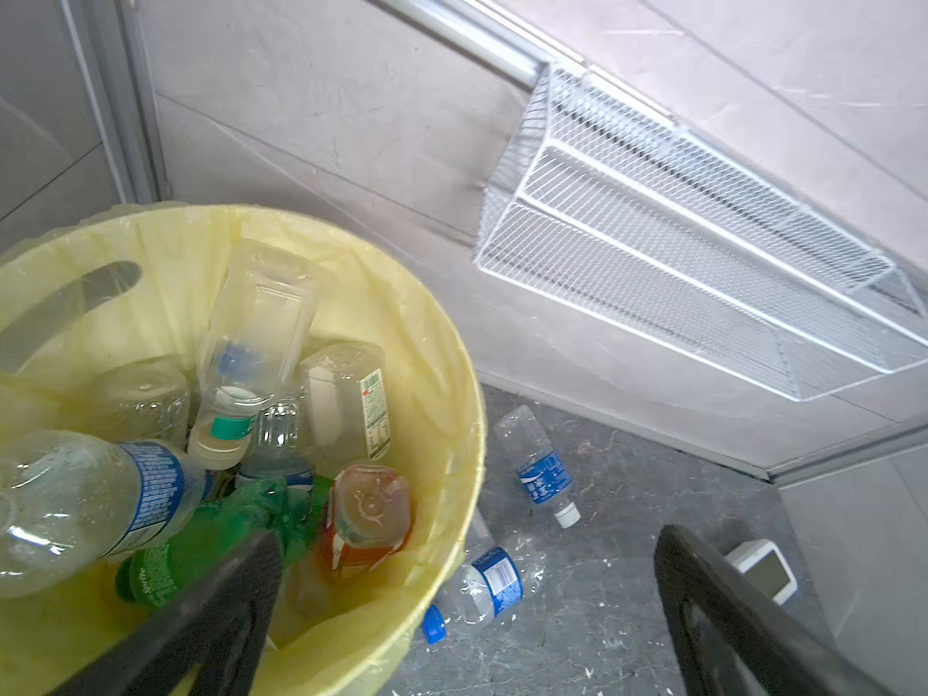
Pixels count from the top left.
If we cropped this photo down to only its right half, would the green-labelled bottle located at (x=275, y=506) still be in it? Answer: no
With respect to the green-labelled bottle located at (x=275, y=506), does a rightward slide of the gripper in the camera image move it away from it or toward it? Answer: away from it
